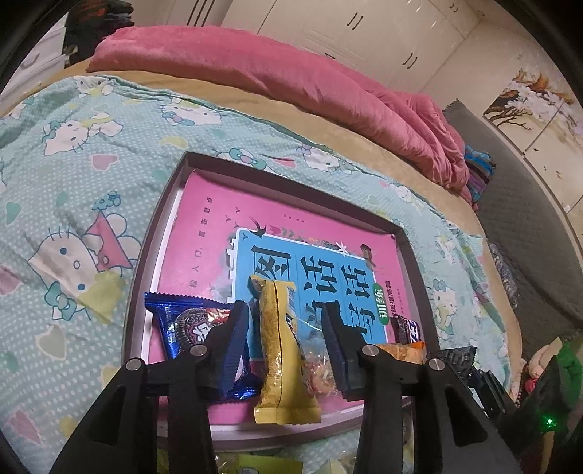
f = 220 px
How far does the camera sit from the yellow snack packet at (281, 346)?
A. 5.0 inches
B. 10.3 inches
A.
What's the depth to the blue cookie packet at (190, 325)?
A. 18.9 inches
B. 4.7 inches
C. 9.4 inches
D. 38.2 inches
B.
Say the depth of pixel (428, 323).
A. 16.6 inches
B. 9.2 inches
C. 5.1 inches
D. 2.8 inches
B.
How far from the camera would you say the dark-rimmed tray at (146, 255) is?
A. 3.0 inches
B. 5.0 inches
B.
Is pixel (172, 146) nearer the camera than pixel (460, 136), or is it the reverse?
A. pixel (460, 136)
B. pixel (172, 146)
B.
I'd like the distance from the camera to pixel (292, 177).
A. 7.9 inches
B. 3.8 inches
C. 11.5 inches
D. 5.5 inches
C.
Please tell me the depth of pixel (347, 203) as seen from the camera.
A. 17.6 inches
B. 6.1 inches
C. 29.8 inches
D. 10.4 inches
D.
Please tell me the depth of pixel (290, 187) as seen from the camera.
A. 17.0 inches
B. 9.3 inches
B.
